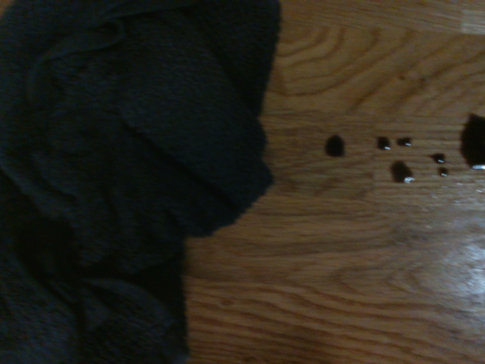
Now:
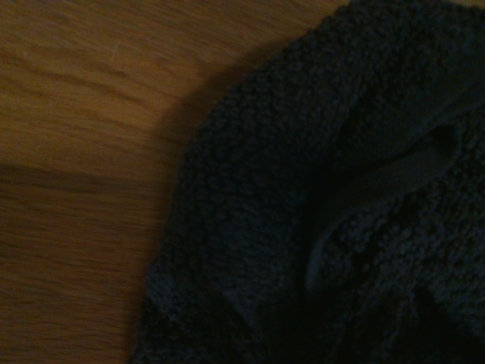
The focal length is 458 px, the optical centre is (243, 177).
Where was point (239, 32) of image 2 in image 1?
out of view
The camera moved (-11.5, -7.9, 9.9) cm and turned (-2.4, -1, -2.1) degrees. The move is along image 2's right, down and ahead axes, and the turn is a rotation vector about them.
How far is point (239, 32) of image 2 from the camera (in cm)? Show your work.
Same point in image 1: out of view, so can't triangulate
Estimated depth ≈ 20.9 cm
